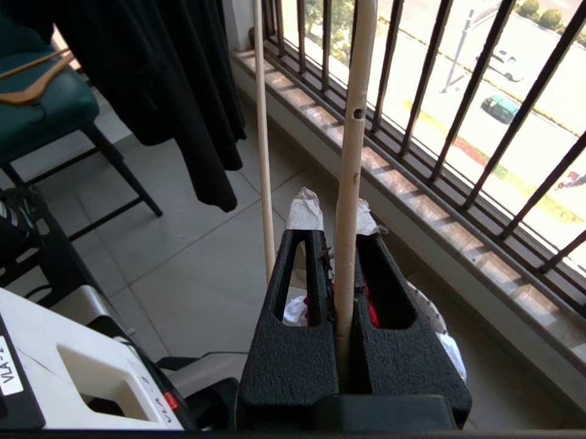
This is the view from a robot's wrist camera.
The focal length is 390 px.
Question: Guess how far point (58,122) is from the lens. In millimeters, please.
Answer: It's 1076 mm away.

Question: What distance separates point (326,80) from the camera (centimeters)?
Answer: I'd say 136.4 cm.

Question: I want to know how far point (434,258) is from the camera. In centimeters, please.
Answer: The depth is 124.2 cm.

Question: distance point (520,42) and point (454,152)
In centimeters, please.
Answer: 36.9 cm

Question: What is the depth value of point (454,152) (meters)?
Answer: 1.094 m, roughly.

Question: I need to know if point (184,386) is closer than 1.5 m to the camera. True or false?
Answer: True

